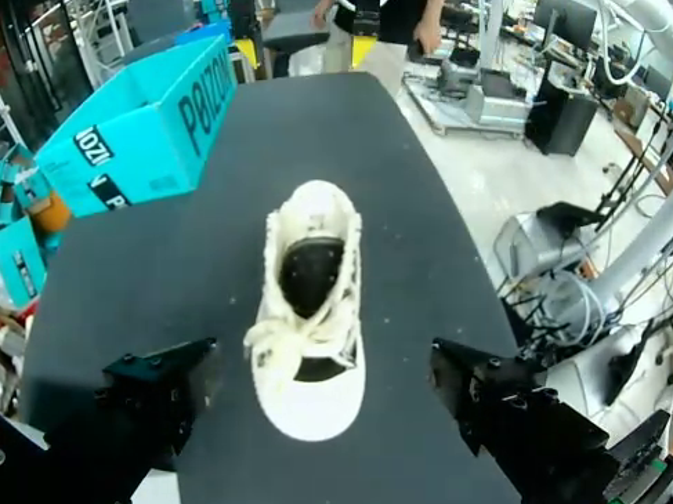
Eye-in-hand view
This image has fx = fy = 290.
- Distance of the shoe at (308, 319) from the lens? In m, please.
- ~0.214 meters
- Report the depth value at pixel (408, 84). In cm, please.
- ~206.4 centimeters
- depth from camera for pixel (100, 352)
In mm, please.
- ~250 millimeters
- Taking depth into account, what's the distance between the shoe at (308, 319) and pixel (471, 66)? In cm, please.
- ~245.8 centimeters
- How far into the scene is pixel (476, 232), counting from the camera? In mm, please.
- ~1292 millimeters
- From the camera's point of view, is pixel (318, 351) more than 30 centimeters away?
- no
